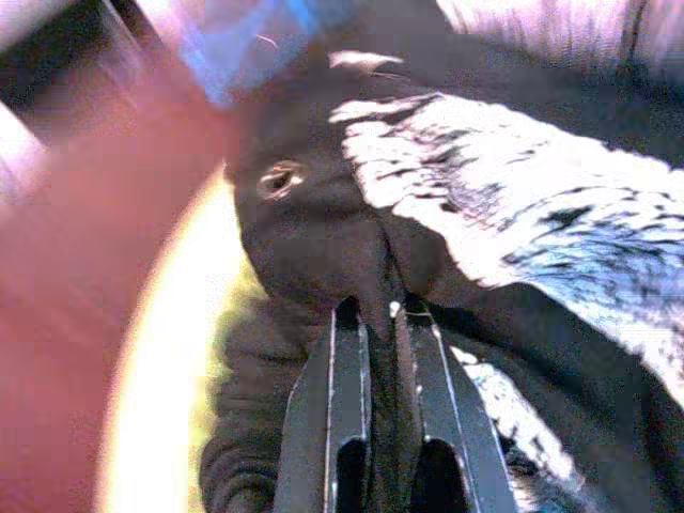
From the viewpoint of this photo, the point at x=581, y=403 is 8.7 cm away.
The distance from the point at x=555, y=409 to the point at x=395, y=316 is 3.6 cm.
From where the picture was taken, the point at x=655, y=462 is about 8.6 cm away.
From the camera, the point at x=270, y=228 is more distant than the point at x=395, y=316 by 3.2 cm.
